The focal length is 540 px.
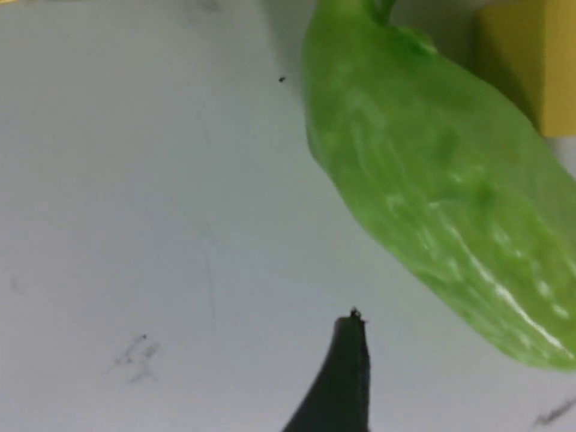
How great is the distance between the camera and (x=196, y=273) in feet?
0.544

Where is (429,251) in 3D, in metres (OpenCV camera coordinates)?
(0.033, 0.008, 0.125)

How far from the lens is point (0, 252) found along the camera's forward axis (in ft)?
0.505

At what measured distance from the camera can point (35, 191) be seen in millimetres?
153

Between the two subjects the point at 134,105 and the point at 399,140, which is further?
the point at 134,105

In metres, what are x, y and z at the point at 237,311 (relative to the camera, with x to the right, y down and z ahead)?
(-0.016, 0.030, 0.171)

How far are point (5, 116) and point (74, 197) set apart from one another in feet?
0.088

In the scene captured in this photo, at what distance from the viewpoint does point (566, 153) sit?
0.182 m

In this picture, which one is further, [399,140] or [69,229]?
[69,229]

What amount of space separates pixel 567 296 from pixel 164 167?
0.373 feet

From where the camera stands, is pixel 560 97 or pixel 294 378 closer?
pixel 560 97

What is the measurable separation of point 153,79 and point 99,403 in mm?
98

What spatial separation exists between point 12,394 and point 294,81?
0.123 metres

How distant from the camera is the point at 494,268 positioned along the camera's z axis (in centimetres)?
12.9

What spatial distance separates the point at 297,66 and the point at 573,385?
15.7 cm

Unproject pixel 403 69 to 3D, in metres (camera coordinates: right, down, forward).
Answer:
(0.027, -0.034, 0.127)

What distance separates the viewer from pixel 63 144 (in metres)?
0.152

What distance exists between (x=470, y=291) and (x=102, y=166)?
0.342 ft

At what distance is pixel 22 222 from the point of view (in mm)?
154

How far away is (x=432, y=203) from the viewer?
0.124 m

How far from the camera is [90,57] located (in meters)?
0.150
